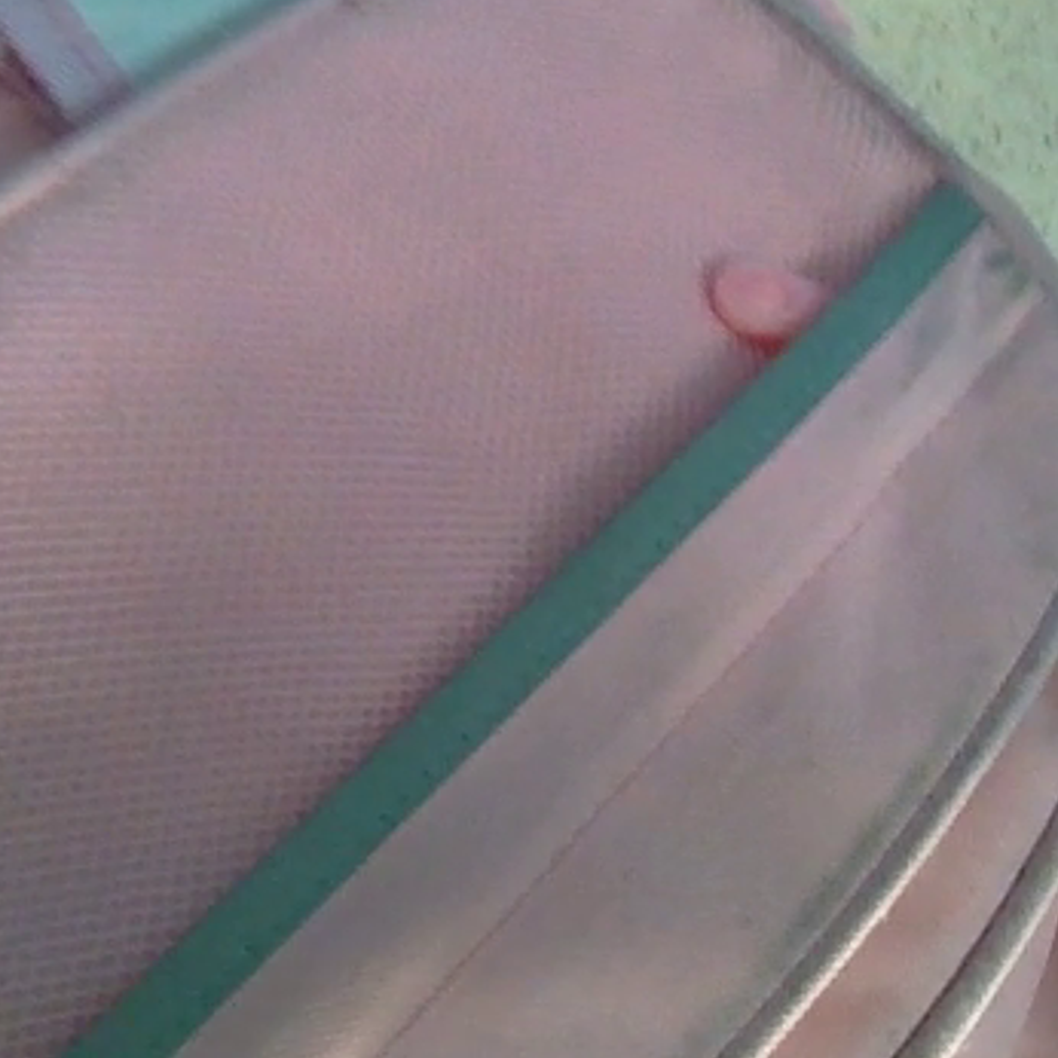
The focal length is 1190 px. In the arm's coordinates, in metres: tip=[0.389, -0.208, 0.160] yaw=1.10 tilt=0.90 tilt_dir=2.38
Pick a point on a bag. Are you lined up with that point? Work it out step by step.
Bag: at (472, 677)
Where the gripper would land if lowered straight down: (374, 1006)
Gap right in the image ≈ 0.010 m
Gap up in the image ≈ 0.040 m
Image right, in the arm's axes = (cos(yaw), sin(yaw)) = (cos(1.10), sin(1.10)) = (0.454, 0.891)
Image up, in the arm's axes = (-sin(yaw), cos(yaw)) = (-0.891, 0.454)
Move = gap right * image right + gap up * image up = 0.010 * (0.454, 0.891) + 0.040 * (-0.891, 0.454) = (-0.031, 0.027) m
Target = tip + move = (0.389, -0.208) + (-0.031, 0.027) = (0.358, -0.181) m
Distance to move = sqrt((-0.031)^2 + 0.027^2) = 0.041 m
Lined up (within 0.02 m)? 0.041 >= 0.02, so no
